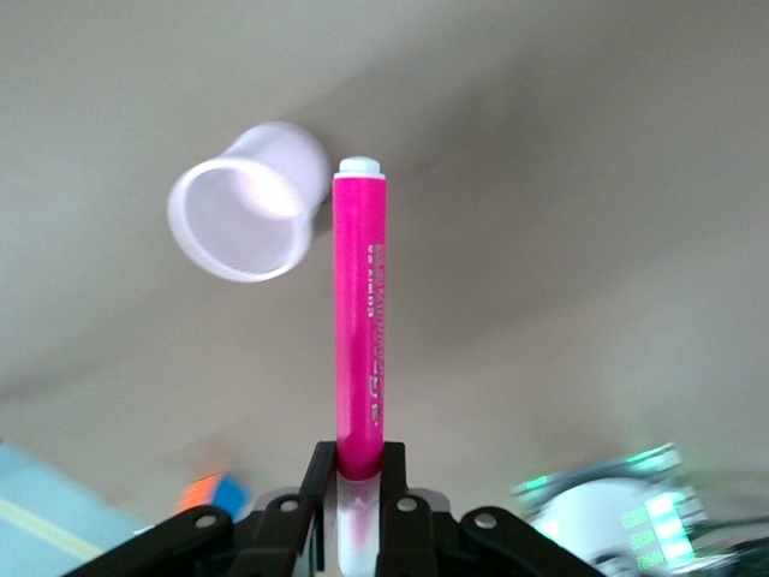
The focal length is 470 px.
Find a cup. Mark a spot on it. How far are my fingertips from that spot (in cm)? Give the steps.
Where the fingertips would meet: pixel (359, 469), depth ~ 16.4 cm
Cup: pixel (245, 218), depth ~ 37.6 cm
Forward = object depth - fingertip depth = 37.6 - 16.4 = 21.2 cm
Right of the fingertips ~ -10.5 cm
Down from the fingertips ~ -12.3 cm
Total distance = sqrt(forward**2 + right**2 + down**2) = sqrt(21.2**2 + (-10.5)**2 + (-12.3)**2) = 26.7 cm
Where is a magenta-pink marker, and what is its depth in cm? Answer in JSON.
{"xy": [361, 323], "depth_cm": 13.2}
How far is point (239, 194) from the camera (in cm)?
37.7
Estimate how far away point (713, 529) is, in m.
0.654
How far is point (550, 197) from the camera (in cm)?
38.8
